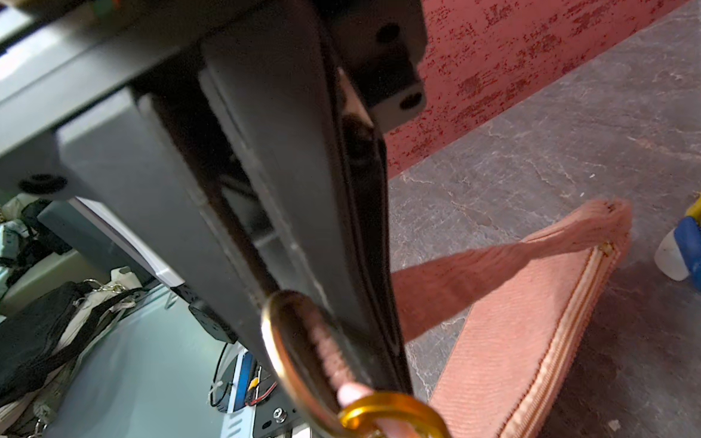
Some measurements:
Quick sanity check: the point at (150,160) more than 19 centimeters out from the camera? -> nope
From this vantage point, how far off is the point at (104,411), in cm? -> Maybe 60.1 centimeters.
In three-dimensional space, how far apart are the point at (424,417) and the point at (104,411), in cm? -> Around 66.5 centimeters.
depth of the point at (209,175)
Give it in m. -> It's 0.086 meters away.
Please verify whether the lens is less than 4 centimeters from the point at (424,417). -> nope
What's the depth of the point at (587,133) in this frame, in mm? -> Looks like 457 millimeters.
